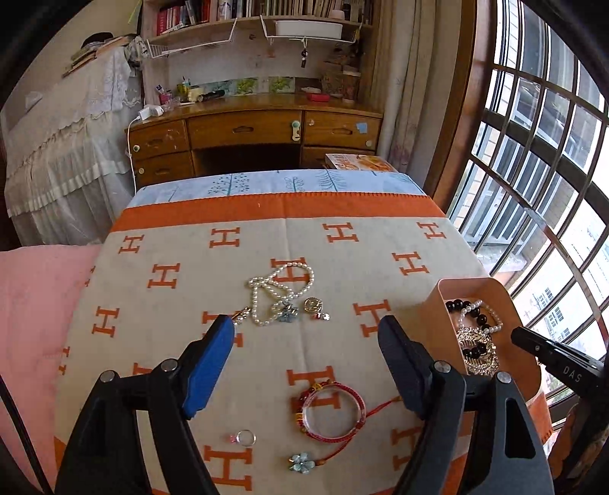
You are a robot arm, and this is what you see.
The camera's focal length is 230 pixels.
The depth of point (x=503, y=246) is 44 in.
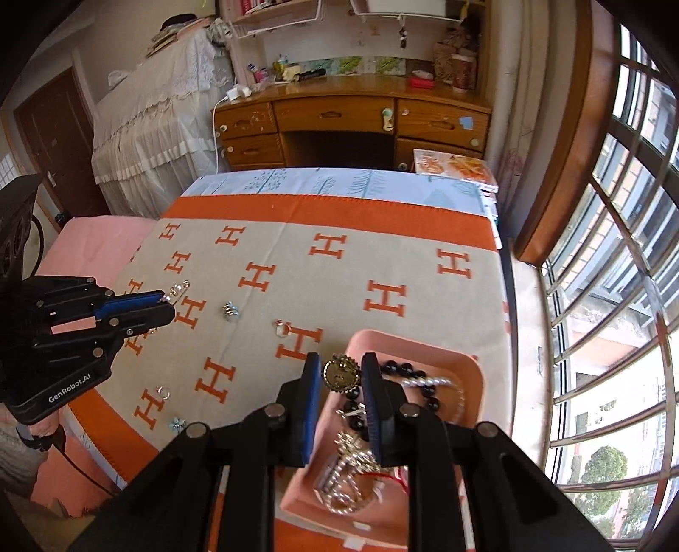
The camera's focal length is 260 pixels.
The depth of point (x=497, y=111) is 23 in.
